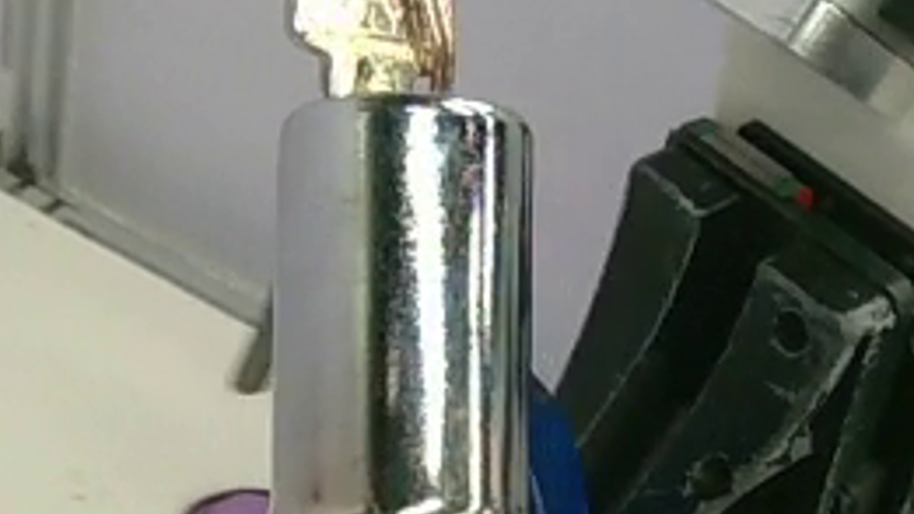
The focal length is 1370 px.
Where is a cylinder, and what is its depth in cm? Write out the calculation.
Position in the image: (400, 250)
Endpoints: (273, 425), (525, 427)
Size in pixels = √((525 − 273)² + (427 − 425)²) = 252 px
Real size ≈ 2.4 cm
Distance from the camera = focal length × real size ÷ size in pixels = 1370 × 2.4 ÷ 252 = 13.0 cm
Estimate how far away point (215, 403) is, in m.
0.829
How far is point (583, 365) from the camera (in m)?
0.277
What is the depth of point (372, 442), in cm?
12.2
